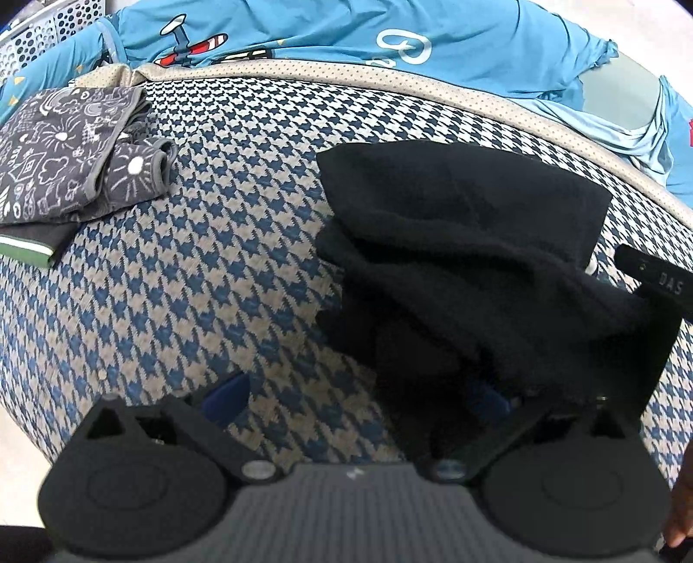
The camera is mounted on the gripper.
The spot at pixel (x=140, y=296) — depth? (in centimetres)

19.9 cm

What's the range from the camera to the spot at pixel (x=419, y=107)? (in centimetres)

32.3 cm

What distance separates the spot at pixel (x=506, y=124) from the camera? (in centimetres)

32.5 cm

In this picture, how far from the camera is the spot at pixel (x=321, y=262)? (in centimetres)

22.3 cm

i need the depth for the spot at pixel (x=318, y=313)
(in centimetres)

20.1 cm

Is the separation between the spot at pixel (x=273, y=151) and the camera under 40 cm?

yes

